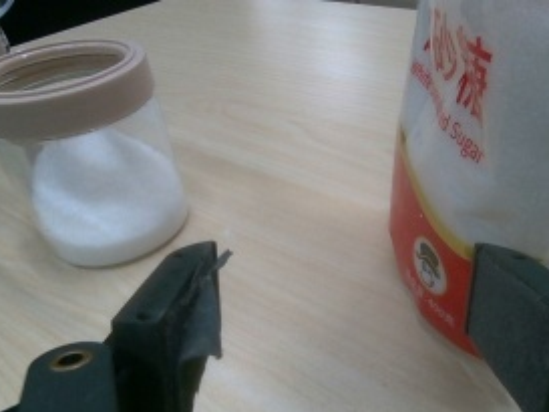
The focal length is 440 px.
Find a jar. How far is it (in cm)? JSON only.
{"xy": [59, 101], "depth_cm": 16.7}
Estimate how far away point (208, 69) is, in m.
0.43
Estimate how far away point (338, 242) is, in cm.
23.5
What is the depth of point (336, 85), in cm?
38.5
